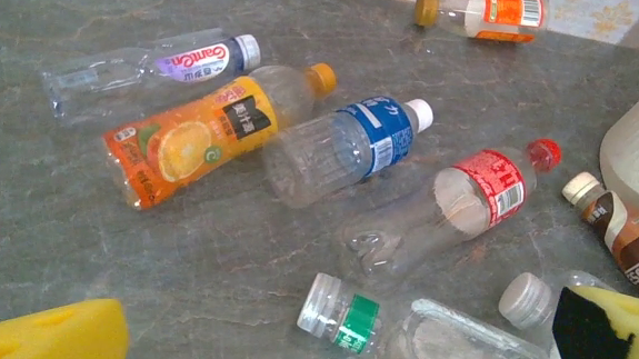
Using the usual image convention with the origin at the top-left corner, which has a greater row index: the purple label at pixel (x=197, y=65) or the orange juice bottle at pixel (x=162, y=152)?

the orange juice bottle

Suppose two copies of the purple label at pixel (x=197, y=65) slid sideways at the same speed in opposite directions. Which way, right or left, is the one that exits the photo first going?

left

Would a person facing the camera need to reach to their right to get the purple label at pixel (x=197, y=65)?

yes

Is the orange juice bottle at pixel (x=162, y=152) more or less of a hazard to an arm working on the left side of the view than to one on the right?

more

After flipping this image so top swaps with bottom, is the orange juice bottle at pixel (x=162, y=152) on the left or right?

left

